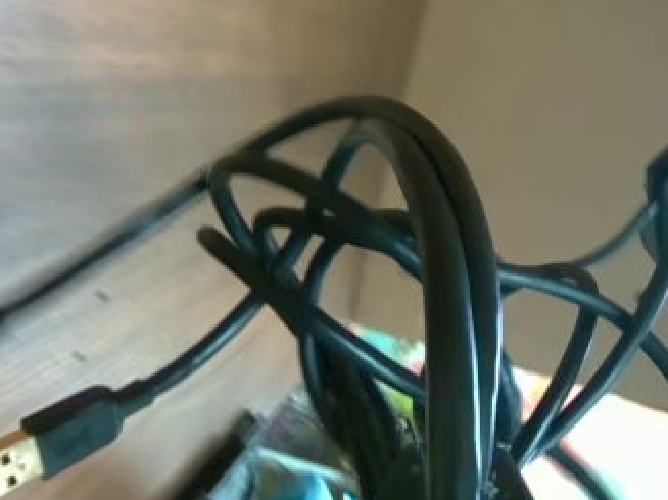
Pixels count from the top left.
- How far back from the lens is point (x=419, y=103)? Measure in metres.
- 0.929 m
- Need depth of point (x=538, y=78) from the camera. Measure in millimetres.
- 859 mm
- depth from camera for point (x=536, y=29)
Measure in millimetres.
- 844 mm
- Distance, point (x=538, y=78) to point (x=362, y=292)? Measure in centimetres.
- 41.4 cm
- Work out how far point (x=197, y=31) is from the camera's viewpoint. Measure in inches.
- 15.2 in
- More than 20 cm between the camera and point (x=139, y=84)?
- yep
